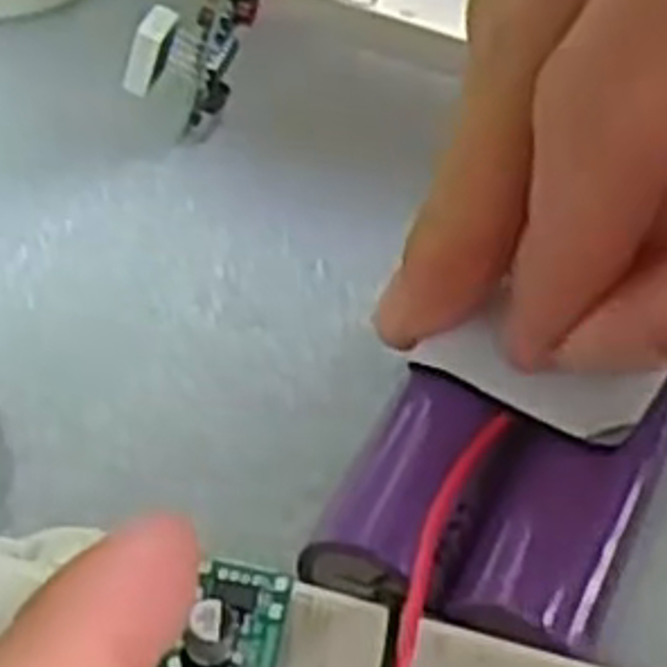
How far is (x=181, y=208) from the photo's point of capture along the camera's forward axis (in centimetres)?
23.9

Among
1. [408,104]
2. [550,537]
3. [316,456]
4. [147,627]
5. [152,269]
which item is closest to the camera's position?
[147,627]

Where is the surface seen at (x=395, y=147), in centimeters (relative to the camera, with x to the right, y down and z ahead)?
(1.1, -3.2, 25.8)

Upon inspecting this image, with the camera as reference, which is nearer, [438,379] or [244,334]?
[438,379]

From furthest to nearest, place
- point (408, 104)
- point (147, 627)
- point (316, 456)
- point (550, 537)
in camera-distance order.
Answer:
point (408, 104)
point (316, 456)
point (550, 537)
point (147, 627)

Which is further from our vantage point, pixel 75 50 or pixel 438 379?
pixel 75 50

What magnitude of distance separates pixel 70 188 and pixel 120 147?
0.013 meters

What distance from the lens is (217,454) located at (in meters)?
0.208

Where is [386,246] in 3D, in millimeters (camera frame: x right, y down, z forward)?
(8, -14, 237)

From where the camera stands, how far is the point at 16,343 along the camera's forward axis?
0.714 feet

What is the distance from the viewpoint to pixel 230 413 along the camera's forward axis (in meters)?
0.212

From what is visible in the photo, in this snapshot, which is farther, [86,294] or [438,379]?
[86,294]

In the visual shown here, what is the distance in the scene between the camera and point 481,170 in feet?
0.602

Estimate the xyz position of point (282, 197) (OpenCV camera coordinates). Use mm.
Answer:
(-8, -22, 244)

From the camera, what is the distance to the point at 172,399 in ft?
0.698

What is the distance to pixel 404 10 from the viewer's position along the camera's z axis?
238 mm

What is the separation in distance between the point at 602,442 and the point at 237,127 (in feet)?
0.311

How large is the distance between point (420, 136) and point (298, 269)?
4.2 cm

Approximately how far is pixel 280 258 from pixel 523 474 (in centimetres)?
6.1

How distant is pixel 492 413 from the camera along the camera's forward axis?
0.637 feet

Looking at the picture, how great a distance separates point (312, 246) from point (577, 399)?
59 millimetres

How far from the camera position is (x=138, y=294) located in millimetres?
227

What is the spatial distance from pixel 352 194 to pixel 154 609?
0.405 ft
